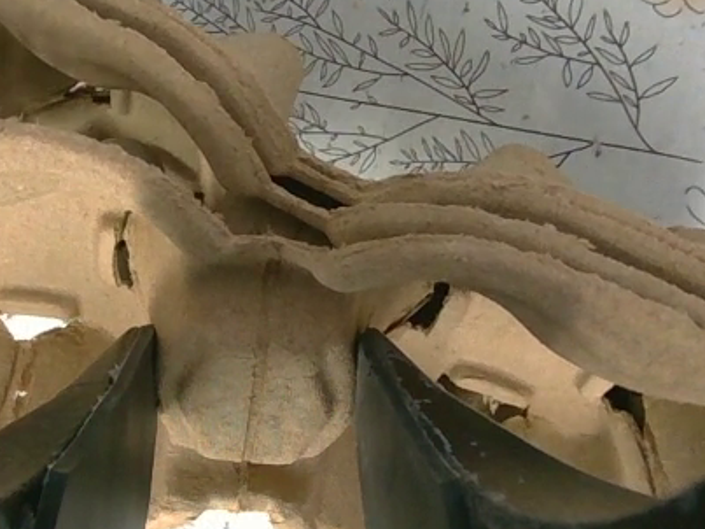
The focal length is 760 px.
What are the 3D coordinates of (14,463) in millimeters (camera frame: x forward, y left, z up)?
(78, 36, -21)

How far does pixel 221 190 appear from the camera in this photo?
126 millimetres

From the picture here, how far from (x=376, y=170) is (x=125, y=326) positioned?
9.3 centimetres

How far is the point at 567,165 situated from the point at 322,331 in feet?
0.330

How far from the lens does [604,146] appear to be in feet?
0.649

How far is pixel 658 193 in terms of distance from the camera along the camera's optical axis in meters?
0.198

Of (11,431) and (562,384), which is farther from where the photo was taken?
(562,384)

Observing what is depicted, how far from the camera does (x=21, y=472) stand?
0.075 meters

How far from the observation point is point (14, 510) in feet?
0.199

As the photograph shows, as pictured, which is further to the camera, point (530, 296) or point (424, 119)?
point (424, 119)

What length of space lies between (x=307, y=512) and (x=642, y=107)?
124 millimetres

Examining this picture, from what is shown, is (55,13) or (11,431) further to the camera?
(55,13)

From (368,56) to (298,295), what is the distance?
0.103 meters

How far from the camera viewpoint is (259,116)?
0.128 m

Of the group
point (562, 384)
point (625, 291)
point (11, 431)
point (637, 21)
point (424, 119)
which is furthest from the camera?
point (424, 119)

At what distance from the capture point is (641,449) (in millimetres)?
154

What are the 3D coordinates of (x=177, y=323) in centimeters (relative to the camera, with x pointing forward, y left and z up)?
(13.1, 3.1, -1.0)

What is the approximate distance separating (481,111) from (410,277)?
0.096 metres

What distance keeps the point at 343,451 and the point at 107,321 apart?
0.186ft

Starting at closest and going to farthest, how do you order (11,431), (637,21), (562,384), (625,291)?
(11,431) < (625,291) < (562,384) < (637,21)

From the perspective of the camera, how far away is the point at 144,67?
12.3cm

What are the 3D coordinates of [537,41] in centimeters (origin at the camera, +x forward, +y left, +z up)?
(19.3, -4.5, 5.6)

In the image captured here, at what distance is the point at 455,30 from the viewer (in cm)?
19.8
